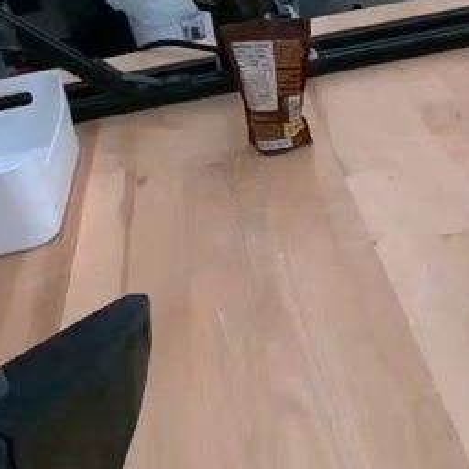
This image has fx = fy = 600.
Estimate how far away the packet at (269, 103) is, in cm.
53.6
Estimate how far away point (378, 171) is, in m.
0.516
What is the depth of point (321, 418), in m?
0.334
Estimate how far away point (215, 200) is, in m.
0.518
